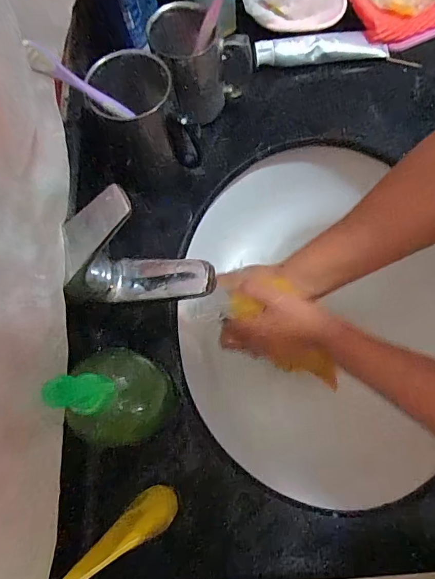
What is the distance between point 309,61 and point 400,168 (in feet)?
0.90

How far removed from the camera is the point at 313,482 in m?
0.43

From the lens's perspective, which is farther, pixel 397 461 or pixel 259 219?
pixel 259 219

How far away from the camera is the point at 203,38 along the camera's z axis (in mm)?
420

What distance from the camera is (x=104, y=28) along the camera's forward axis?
465 mm

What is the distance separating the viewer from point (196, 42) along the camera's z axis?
1.405 feet

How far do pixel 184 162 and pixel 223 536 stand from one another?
41.1cm

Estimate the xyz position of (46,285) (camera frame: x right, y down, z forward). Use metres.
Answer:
(-0.124, -0.003, 0.292)

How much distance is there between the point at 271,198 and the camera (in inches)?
22.83

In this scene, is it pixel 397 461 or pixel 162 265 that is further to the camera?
pixel 397 461

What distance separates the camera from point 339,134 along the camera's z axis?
0.49m

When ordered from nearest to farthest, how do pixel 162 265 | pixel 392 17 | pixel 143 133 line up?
pixel 162 265 < pixel 143 133 < pixel 392 17

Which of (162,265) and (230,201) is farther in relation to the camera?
(230,201)

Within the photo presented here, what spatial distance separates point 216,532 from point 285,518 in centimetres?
6.6

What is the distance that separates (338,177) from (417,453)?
388 millimetres

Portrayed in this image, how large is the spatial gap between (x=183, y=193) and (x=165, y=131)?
0.246ft

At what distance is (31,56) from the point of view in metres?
0.33

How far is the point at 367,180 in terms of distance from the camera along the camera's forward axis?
1.791 feet

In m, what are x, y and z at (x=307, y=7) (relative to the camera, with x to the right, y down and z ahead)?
(0.124, -0.382, 0.515)

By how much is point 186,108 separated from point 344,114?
209 millimetres

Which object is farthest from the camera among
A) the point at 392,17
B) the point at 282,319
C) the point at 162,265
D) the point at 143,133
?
the point at 392,17

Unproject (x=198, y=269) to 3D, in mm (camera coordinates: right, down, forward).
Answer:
(-16, -18, 349)

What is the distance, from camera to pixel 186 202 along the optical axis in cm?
49.8
